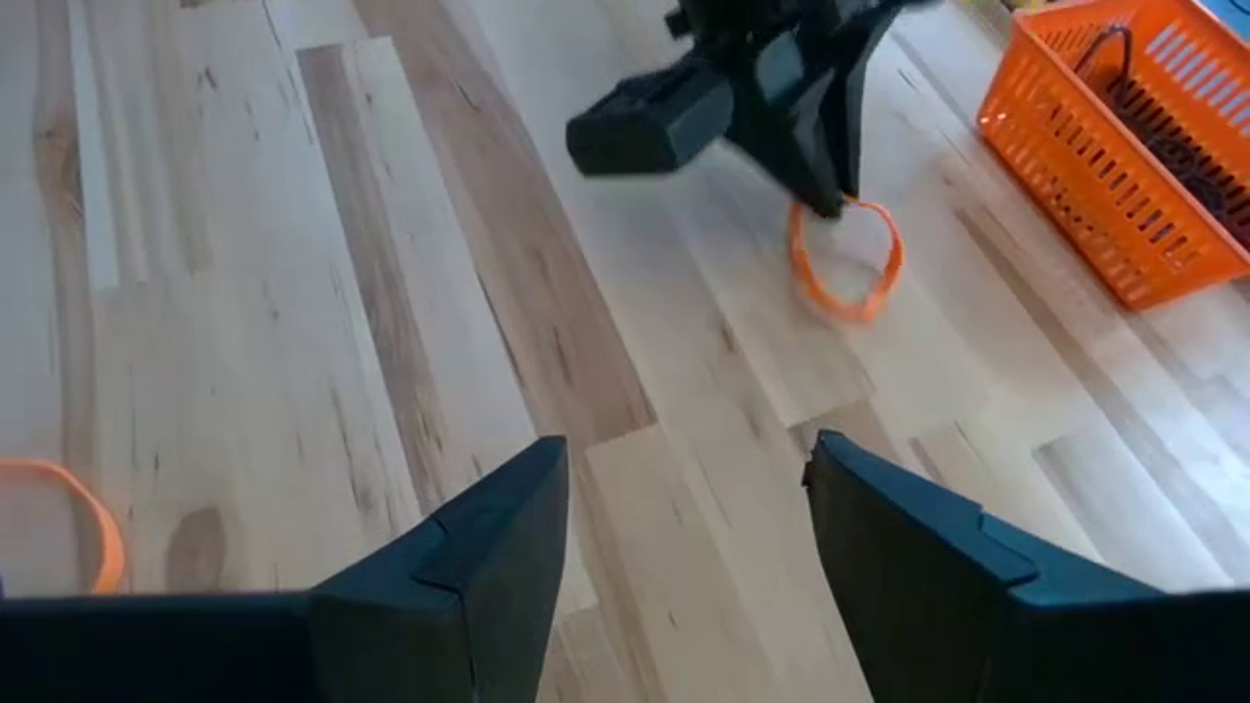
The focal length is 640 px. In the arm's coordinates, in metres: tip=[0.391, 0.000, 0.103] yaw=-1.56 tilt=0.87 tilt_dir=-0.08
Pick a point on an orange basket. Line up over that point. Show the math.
Orange basket: pixel (1086, 129)
Going straight down, the gripper lands at: (633, 572)
Offset right in the picture ≈ 0.192 m
Offset up in the picture ≈ 0.179 m
Picture right, in the arm's axes = (cos(yaw), sin(yaw)) = (cos(-1.56), sin(-1.56)) = (0.011, -1.000)
Picture up, in the arm's axes = (-sin(yaw), cos(yaw)) = (1.000, 0.011)
Move = offset right * picture right + offset up * picture up = 0.192 * (0.011, -1.000) + 0.179 * (1.000, 0.011) = (0.181, -0.190) m
Target = tip + move = (0.391, 0.000) + (0.181, -0.190) = (0.572, -0.190) m
Distance to move = sqrt(0.181^2 + (-0.190)^2) = 0.262 m
Lined up before moving (within 0.02 m)? 0.262 >= 0.02, so no
